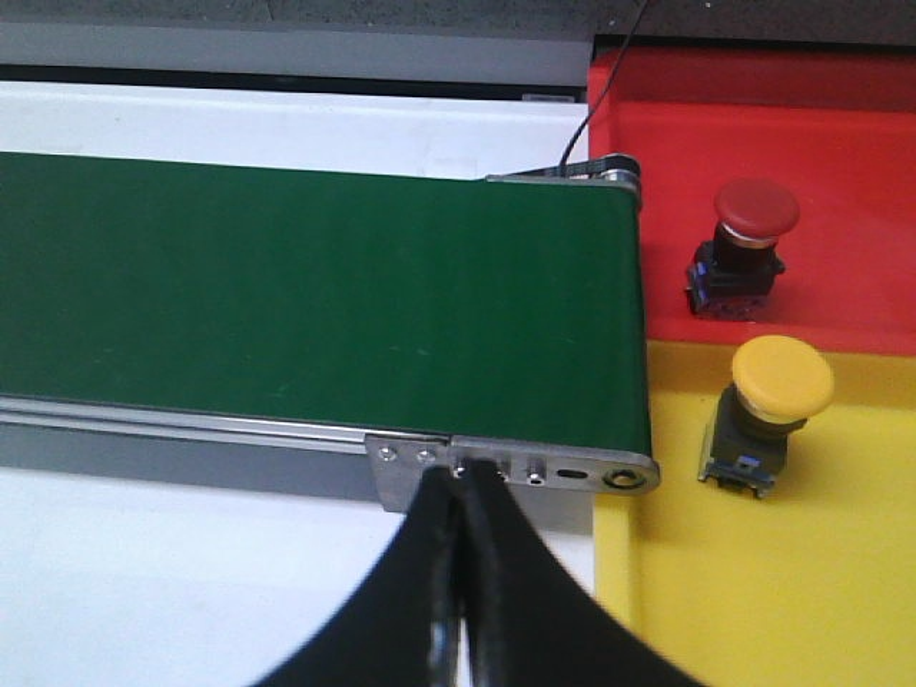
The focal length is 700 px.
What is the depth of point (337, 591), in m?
0.31
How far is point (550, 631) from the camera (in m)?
0.07
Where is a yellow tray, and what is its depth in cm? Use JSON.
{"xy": [787, 587], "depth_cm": 30.1}
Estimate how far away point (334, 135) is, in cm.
50.4
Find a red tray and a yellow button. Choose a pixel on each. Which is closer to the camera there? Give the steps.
Red tray: pixel (819, 122), depth ≈ 48.8 cm
Yellow button: pixel (783, 379), depth ≈ 27.5 cm
Compare the depths: 27.5 < 48.8
Answer: yellow button
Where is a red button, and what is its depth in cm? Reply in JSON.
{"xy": [754, 208], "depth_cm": 33.1}
